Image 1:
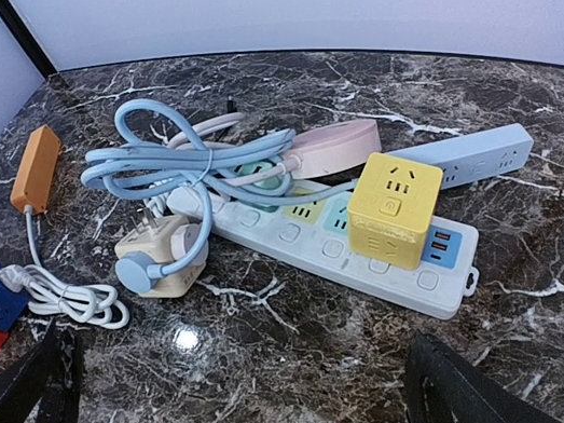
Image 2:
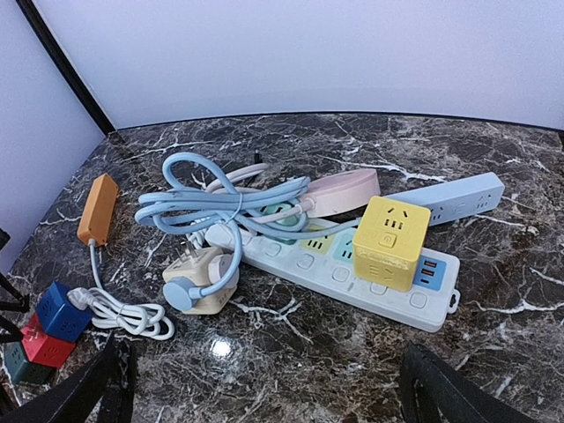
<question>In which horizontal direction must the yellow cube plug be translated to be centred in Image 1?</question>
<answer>Left.</answer>
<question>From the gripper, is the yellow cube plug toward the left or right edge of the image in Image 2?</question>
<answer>Right.</answer>
